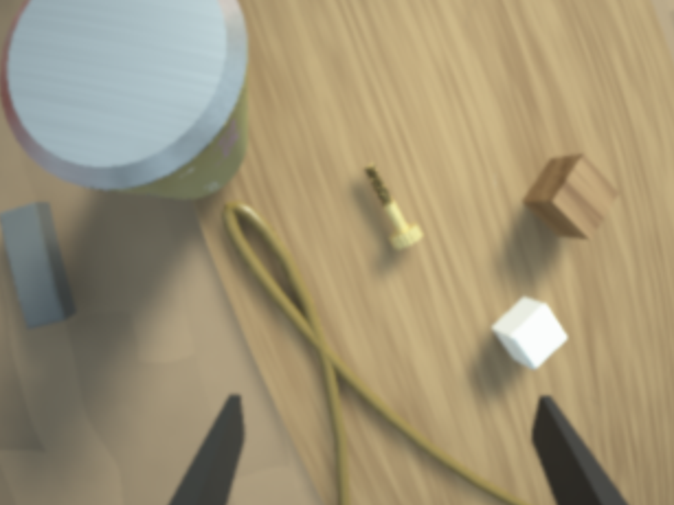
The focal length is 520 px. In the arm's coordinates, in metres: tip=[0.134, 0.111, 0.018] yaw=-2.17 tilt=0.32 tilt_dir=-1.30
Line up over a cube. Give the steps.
Cube: pixel (530, 332)
Going straight down, the gripper lands at: (335, 338)
Error right in the image ~ 0.088 m
Error up in the image ~ 0.004 m
Image right, in the arm's axes = (cos(yaw), sin(yaw)) = (cos(-2.17), sin(-2.17)) = (-0.564, -0.826)
Image up, in the arm's axes = (-sin(yaw), cos(yaw)) = (0.826, -0.564)
Move = error right * image right + error up * image up = 0.088 * (-0.564, -0.826) + 0.004 * (0.826, -0.564) = (-0.046, -0.075) m
New position = tip + move = (0.134, 0.111) + (-0.046, -0.075) = (0.088, 0.036) m
Distance to move = sqrt((-0.046)**2 + (-0.075)**2) = 0.088 m
Lined up before moving (within 0.02 m)? 0.088 >= 0.02, so no
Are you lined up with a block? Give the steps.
Block: pixel (36, 264)
Going straight down, the gripper lands at: (335, 338)
Error right in the image ~ -0.133 m
Error up in the image ~ 0.035 m
Image right, in the arm's axes = (cos(yaw), sin(yaw)) = (cos(-2.17), sin(-2.17)) = (-0.564, -0.826)
Image up, in the arm's axes = (-sin(yaw), cos(yaw)) = (0.826, -0.564)
Move = error right * image right + error up * image up = -0.133 * (-0.564, -0.826) + 0.035 * (0.826, -0.564) = (0.104, 0.090) m
New position = tip + move = (0.134, 0.111) + (0.104, 0.090) = (0.238, 0.201) m
Distance to move = sqrt(0.104**2 + 0.090**2) = 0.138 m
Lined up (within 0.02 m)? 0.138 >= 0.02, so no
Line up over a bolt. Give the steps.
Bolt: pixel (394, 214)
Going straight down, the gripper lands at: (335, 338)
Error right in the image ~ 0.024 m
Error up in the image ~ 0.057 m
Image right, in the arm's axes = (cos(yaw), sin(yaw)) = (cos(-2.17), sin(-2.17)) = (-0.564, -0.826)
Image up, in the arm's axes = (-sin(yaw), cos(yaw)) = (0.826, -0.564)
Move = error right * image right + error up * image up = 0.024 * (-0.564, -0.826) + 0.057 * (0.826, -0.564) = (0.034, -0.052) m
New position = tip + move = (0.134, 0.111) + (0.034, -0.052) = (0.168, 0.059) m
Distance to move = sqrt(0.034**2 + (-0.052)**2) = 0.062 m
Lined up before moving (within 0.02 m)? 0.062 >= 0.02, so no
